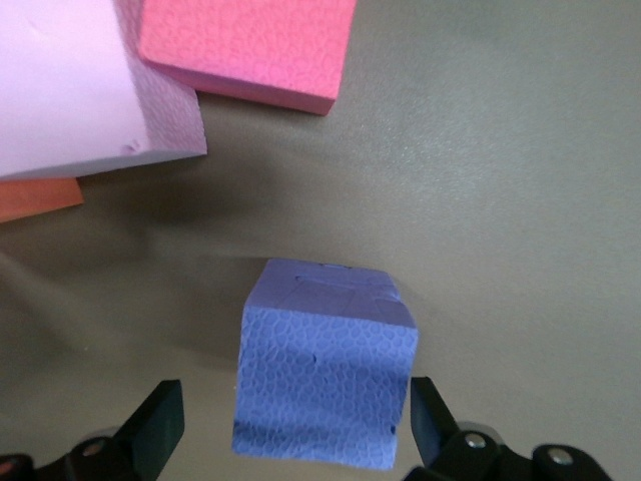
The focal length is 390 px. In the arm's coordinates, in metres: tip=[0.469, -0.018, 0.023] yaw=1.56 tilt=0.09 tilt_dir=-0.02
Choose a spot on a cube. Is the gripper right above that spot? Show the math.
Cube: at (331, 336)
Spot straight below the gripper: (297, 383)
Gap right in the picture ≈ 0.014 m
Gap up in the picture ≈ 0.036 m
Picture right, in the arm's axes = (cos(yaw), sin(yaw)) = (cos(1.56), sin(1.56)) = (0.011, 1.000)
Picture up, in the arm's axes = (-sin(yaw), cos(yaw)) = (-1.000, 0.011)
Move = gap right × picture right + gap up × picture up = 0.014 × (0.011, 1.000) + 0.036 × (-1.000, 0.011) = (-0.036, 0.014) m
Target = tip + move = (0.469, -0.018) + (-0.036, 0.014) = (0.433, -0.004) m
Length of the move = √((-0.036)² + 0.014²) = 0.039 m
Lined up (within 0.02 m)? 0.039 ≥ 0.02, so no
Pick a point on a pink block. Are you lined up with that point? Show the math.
Pink block: at (274, 52)
Spot straight below the gripper: (297, 383)
Gap right in the picture ≈ -0.002 m
Gap up in the picture ≈ 0.123 m
Picture right, in the arm's axes = (cos(yaw), sin(yaw)) = (cos(1.56), sin(1.56)) = (0.011, 1.000)
Picture up, in the arm's axes = (-sin(yaw), cos(yaw)) = (-1.000, 0.011)
Move = gap right × picture right + gap up × picture up = -0.002 × (0.011, 1.000) + 0.123 × (-1.000, 0.011) = (-0.123, -0.001) m
Target = tip + move = (0.469, -0.018) + (-0.123, -0.001) = (0.346, -0.019) m
Length of the move = √((-0.123)² + (-0.001)²) = 0.123 m
Lined up (within 0.02 m)? 0.123 ≥ 0.02, so no
